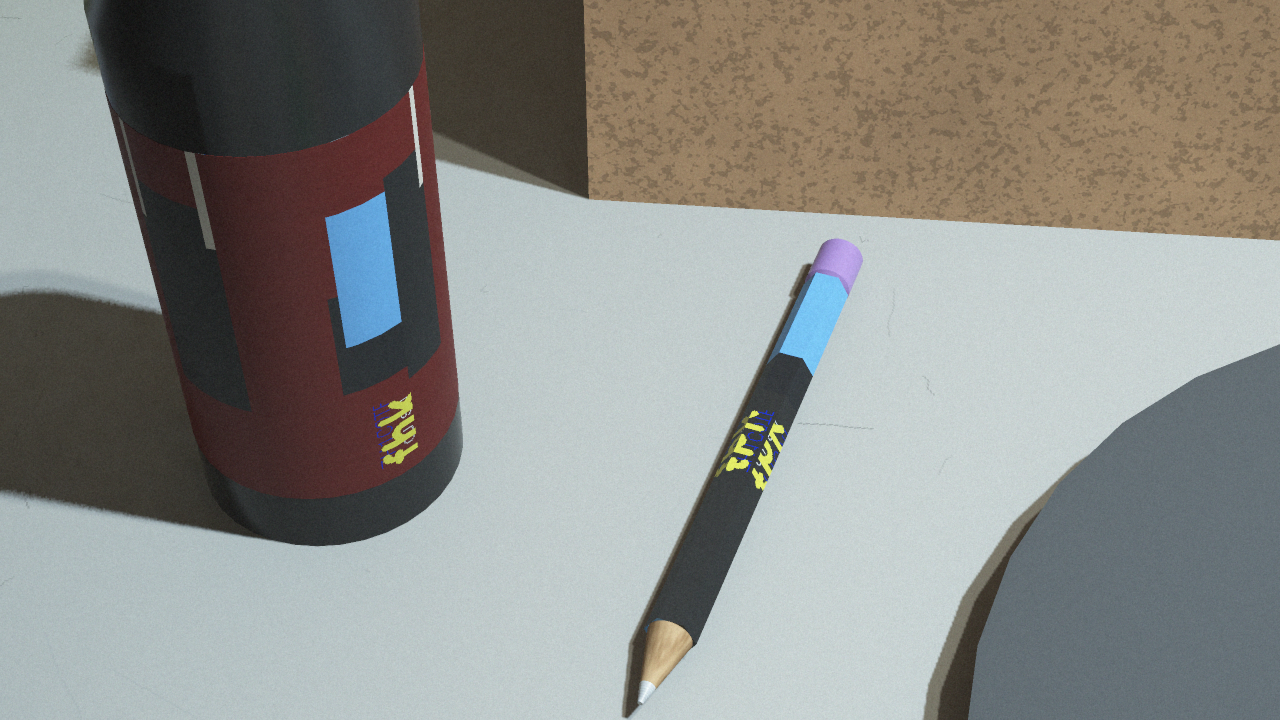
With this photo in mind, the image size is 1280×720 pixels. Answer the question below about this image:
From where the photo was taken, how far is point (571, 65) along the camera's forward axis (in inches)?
19.36

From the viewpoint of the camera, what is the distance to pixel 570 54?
0.496 meters

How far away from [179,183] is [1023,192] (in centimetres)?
21.8

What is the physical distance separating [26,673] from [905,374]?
199 mm

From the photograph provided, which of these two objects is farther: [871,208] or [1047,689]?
[871,208]

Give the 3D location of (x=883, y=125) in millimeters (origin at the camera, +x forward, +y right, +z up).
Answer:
(425, 59, 57)

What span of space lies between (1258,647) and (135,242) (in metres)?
0.277

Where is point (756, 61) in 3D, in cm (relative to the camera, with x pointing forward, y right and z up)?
(41.5, 2.8, 7.1)

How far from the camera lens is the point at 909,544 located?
0.368m

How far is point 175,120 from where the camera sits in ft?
0.962

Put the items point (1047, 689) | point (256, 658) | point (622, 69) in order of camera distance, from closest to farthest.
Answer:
1. point (1047, 689)
2. point (256, 658)
3. point (622, 69)

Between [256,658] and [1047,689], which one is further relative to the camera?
[256,658]

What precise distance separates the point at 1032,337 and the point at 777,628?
4.19 inches

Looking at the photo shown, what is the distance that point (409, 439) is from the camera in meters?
0.358

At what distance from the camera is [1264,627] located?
1.128 feet

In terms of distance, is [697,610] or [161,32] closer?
[161,32]

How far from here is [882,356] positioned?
40.8cm

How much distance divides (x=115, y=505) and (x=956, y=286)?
20.1cm

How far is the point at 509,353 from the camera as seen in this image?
409mm

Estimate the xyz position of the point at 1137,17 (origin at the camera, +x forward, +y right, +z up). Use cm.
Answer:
(39.7, 11.2, 7.7)

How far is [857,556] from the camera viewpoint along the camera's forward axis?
0.365m

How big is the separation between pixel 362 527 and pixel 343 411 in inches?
1.37

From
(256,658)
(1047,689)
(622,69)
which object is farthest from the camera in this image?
(622,69)
